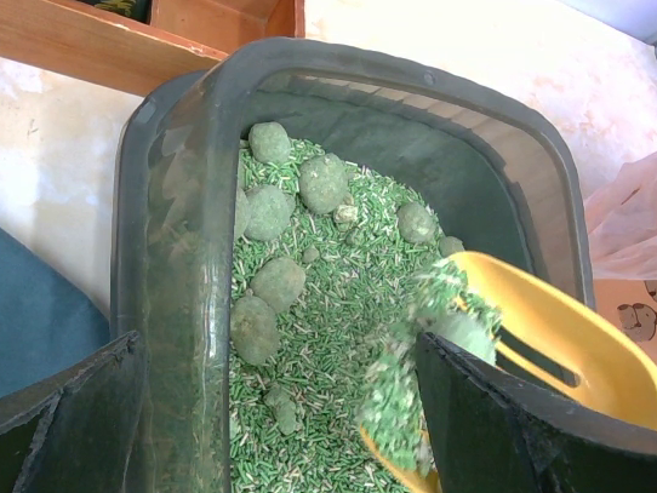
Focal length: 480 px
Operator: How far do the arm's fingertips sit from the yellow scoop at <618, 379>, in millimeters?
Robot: 145 millimeters
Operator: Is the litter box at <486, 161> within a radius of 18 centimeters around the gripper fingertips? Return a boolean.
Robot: false
